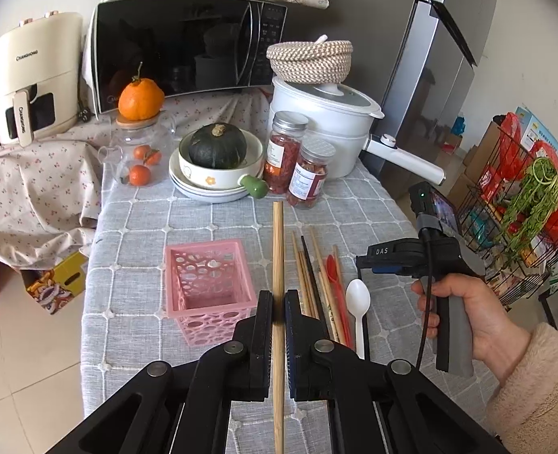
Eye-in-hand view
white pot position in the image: (327, 124)
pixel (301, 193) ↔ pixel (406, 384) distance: 15 inches.
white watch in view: No.
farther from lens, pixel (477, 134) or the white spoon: Pixel (477, 134).
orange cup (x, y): No orange cup in view.
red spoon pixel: (337, 285)
